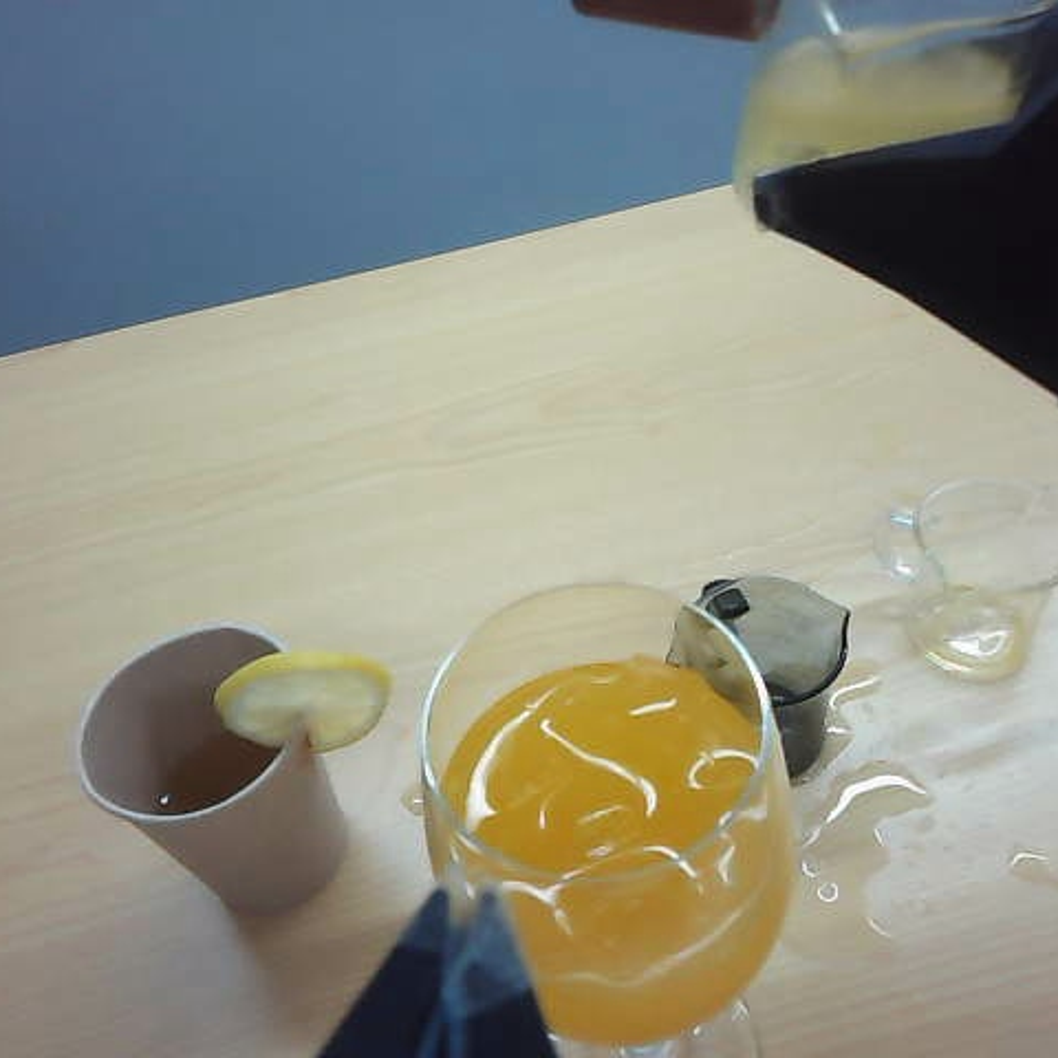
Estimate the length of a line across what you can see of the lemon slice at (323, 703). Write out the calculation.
Actual size ~ 5.4 cm
Edges: (214, 703), (389, 703)
Size in pixels = 389 - 214 = 175 px
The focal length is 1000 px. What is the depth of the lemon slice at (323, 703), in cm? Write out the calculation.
Distance = focal length * actual size / size in pixels = 1000 * 5.4 / 175 = 30.9 cm
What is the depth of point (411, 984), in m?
0.08
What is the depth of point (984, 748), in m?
0.39
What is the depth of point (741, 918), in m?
0.19
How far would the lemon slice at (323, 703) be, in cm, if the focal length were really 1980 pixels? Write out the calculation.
Distance = focal length * actual size / size in pixels = 1980 * 5.4 / 175 = 61.1 cm
